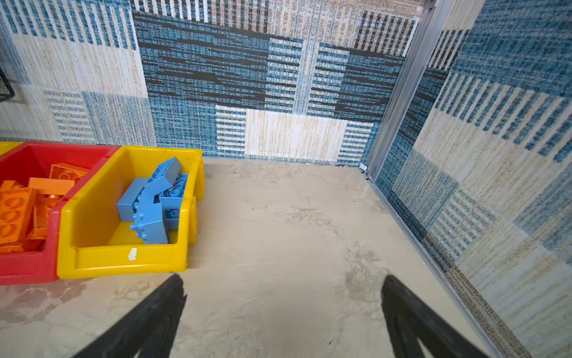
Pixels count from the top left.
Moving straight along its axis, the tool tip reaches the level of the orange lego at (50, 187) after 16.6 cm.
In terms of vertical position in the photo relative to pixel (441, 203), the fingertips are further down.
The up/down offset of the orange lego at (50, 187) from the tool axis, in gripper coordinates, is 4.1 cm down.
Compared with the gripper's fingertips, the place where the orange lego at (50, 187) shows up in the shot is higher.
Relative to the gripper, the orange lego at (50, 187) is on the left.
